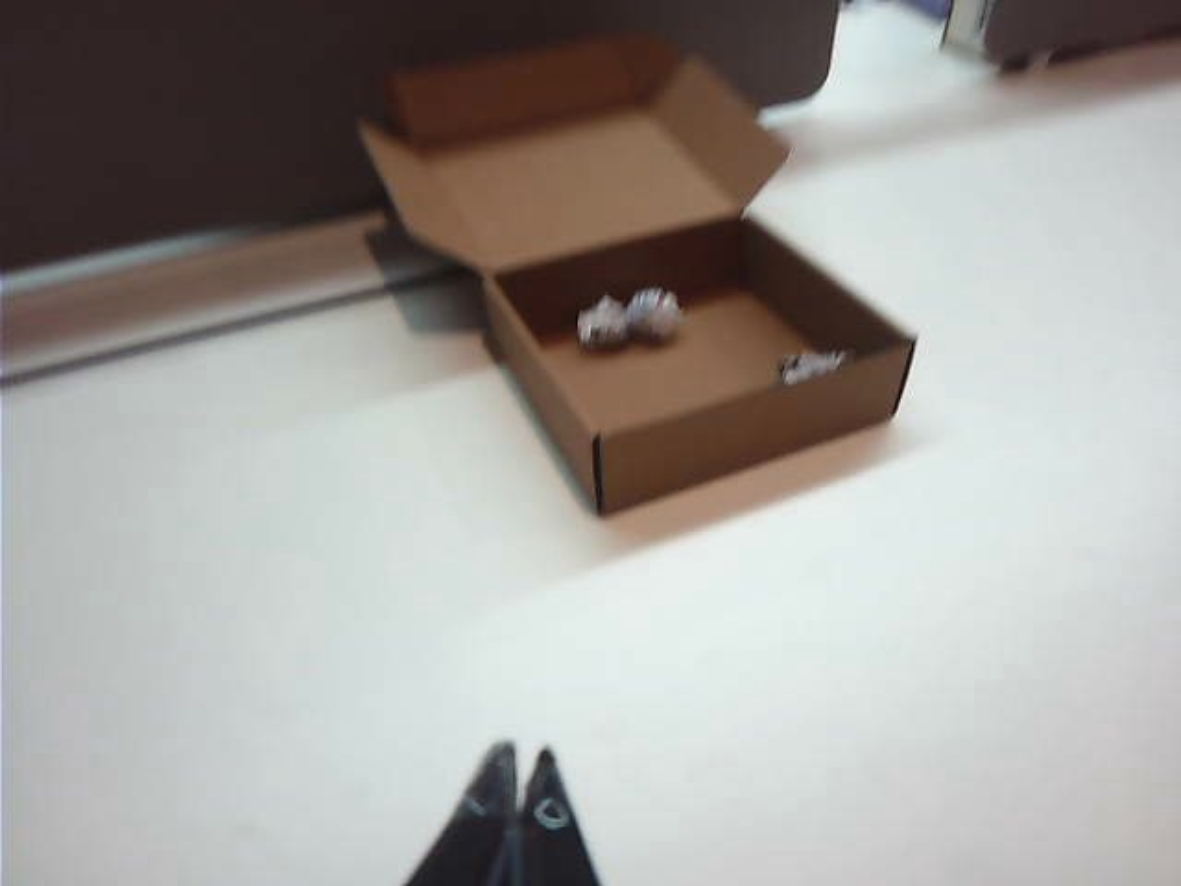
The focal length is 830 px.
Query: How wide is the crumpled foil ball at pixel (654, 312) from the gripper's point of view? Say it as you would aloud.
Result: Thirty-nine millimetres.
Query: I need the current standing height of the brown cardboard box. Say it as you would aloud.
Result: One hundred twelve millimetres.
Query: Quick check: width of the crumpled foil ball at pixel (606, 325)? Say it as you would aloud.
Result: Thirty-six millimetres.
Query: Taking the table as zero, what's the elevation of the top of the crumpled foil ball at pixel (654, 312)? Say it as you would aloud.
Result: Thirty-one millimetres.
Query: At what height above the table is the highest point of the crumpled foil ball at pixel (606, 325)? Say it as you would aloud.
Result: Twenty-seven millimetres.
